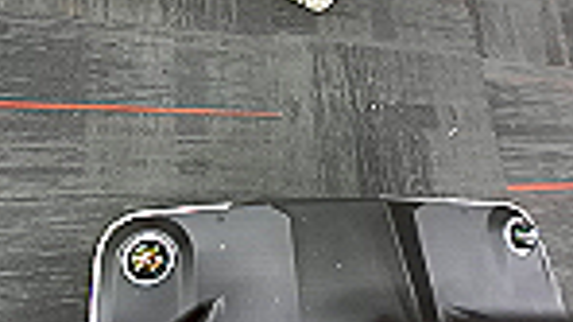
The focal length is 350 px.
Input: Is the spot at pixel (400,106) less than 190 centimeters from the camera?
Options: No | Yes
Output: Yes
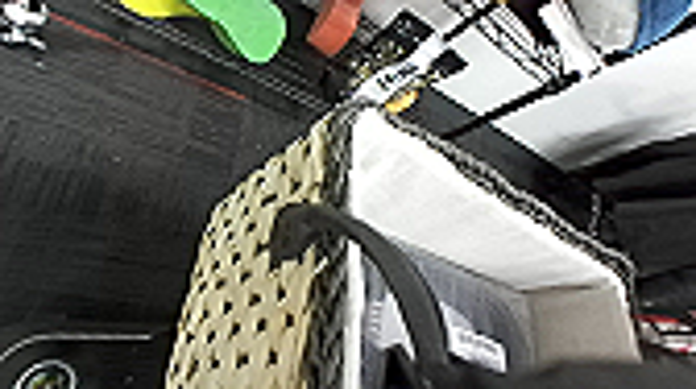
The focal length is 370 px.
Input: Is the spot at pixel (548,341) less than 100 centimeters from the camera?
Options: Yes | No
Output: Yes
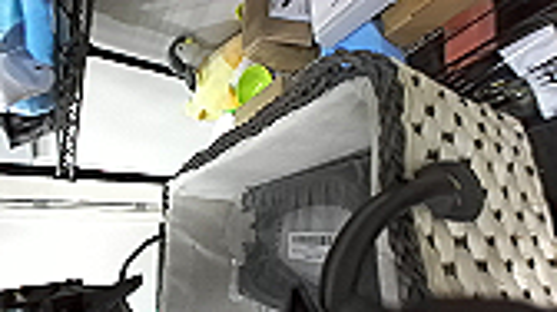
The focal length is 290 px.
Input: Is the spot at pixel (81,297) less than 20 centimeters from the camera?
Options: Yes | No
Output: No
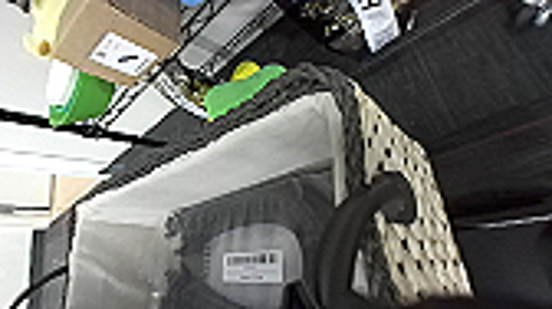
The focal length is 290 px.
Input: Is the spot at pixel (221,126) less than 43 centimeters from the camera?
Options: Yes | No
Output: Yes
